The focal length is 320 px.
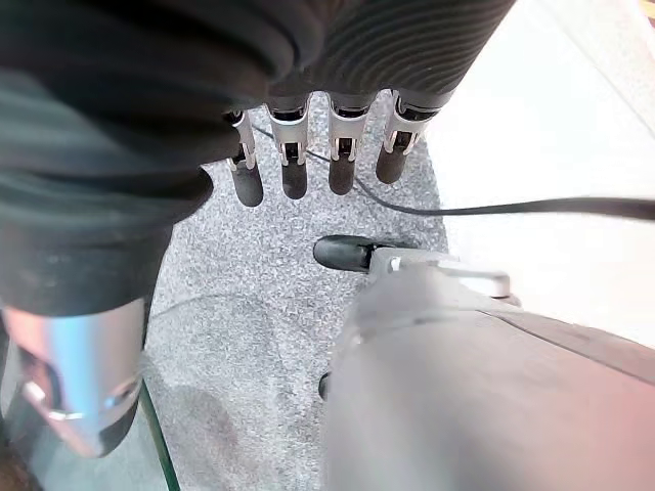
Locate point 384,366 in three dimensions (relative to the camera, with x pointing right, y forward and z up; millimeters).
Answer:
(30, 138, -45)

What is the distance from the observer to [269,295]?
2.192ft

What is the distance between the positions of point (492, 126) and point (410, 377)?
62.9 centimetres

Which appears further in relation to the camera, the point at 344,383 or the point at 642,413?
the point at 344,383

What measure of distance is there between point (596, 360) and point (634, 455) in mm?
53

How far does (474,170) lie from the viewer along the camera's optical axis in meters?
0.609

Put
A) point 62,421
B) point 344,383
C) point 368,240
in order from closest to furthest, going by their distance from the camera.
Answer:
point 62,421, point 344,383, point 368,240

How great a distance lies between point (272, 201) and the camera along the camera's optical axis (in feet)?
2.122

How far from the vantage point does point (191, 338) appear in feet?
2.282

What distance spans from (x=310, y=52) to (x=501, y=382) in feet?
0.375

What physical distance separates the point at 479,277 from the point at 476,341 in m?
0.129

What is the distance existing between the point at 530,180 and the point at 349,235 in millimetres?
346

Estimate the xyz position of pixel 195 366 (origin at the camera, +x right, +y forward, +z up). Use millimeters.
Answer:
(-253, 702, -227)

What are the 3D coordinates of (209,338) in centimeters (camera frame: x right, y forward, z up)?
(-22.2, 69.1, -16.3)

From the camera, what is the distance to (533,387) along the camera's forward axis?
10.6 cm

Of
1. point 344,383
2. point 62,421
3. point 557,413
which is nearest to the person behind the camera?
point 62,421

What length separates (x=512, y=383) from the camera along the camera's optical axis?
109mm

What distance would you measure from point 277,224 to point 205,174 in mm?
586

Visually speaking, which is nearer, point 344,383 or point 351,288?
point 344,383

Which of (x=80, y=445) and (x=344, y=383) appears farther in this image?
(x=344, y=383)

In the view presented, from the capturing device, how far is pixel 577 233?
604mm

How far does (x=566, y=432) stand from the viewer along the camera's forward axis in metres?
0.085

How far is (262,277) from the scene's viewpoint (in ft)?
2.185
